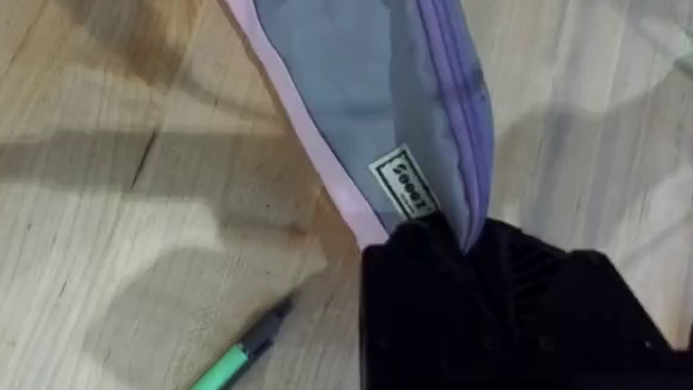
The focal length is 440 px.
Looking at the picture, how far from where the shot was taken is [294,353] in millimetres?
237

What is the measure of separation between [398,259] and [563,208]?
0.666ft

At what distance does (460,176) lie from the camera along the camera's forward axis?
0.17 meters

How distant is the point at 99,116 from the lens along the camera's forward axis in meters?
0.21

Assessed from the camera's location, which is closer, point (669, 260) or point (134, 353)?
point (134, 353)

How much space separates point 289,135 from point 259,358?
0.12 metres

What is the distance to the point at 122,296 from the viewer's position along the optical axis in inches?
8.32

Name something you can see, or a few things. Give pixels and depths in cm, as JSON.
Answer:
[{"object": "bag", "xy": [366, 82], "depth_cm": 18.5}, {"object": "green pen", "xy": [227, 365], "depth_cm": 21.7}]

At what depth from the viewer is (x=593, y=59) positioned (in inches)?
12.77

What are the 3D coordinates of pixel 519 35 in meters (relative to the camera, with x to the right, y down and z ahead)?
(0.119, -0.110, 0.302)

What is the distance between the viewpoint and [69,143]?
0.682 ft

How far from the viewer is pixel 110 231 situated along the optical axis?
21.1cm

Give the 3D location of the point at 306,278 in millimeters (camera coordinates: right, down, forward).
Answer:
(-22, 46, 242)

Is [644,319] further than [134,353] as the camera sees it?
No

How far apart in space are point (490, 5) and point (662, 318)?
0.27 m

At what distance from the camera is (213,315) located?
224 mm

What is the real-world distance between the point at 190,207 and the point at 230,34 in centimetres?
9.5

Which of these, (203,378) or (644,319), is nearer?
(644,319)
